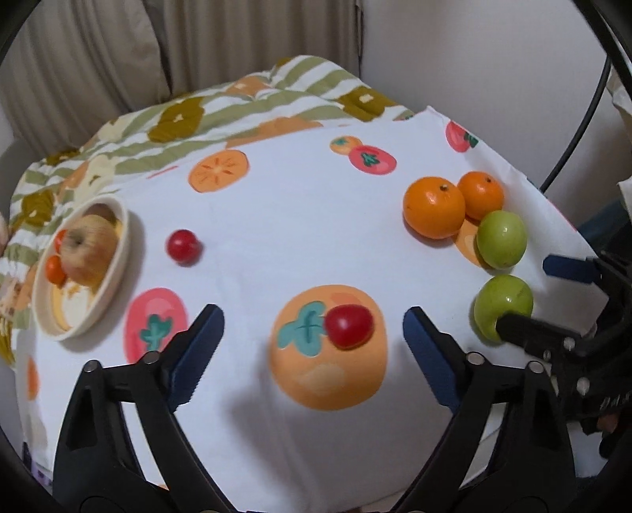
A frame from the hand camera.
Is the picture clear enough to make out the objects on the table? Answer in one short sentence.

Yes, the objects on the table are clear and easy to make out.

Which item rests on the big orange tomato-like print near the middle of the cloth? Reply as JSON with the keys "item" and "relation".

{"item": "small red cherry tomato", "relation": "on"}

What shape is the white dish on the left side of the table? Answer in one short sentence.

The dish is a long oval.

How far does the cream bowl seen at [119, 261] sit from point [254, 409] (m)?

0.176

